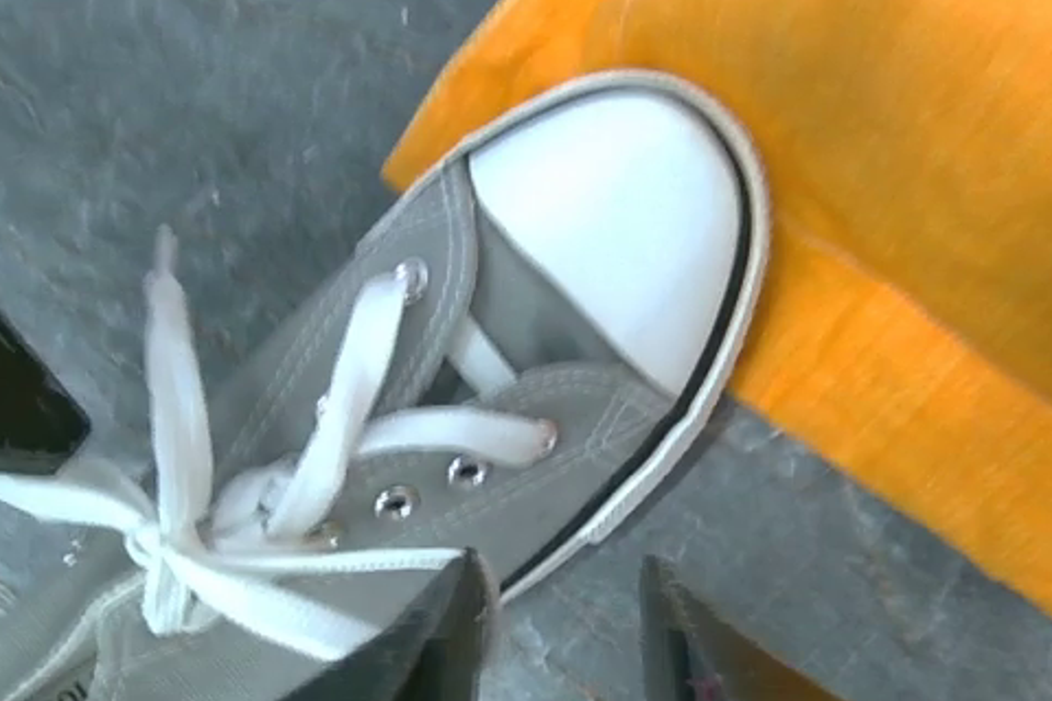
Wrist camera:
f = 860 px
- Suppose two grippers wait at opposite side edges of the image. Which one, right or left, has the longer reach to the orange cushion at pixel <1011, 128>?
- Left.
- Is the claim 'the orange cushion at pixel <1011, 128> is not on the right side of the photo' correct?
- No.
